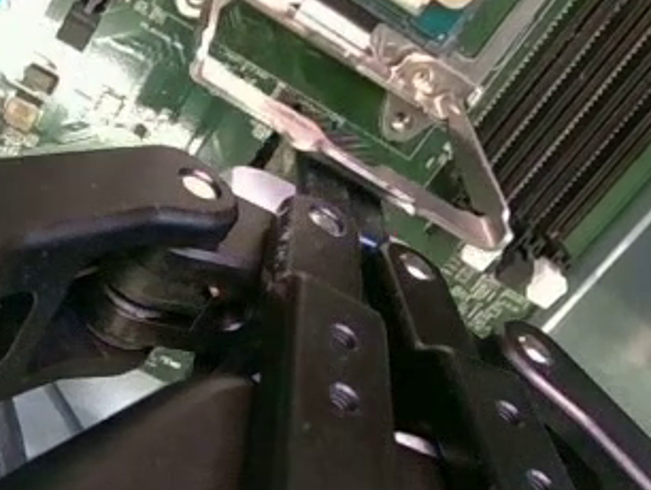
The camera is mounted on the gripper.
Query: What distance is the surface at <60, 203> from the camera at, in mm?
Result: The camera is 94 millimeters from the surface at <60, 203>.
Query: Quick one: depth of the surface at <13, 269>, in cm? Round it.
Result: The camera is 9 centimeters from the surface at <13, 269>.
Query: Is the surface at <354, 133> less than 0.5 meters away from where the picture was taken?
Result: Yes.
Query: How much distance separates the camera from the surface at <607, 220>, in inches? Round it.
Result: 9 inches, roughly.
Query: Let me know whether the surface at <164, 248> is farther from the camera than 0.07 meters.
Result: Yes.
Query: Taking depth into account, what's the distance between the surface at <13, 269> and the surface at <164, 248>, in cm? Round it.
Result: Best guess: 3 centimeters.
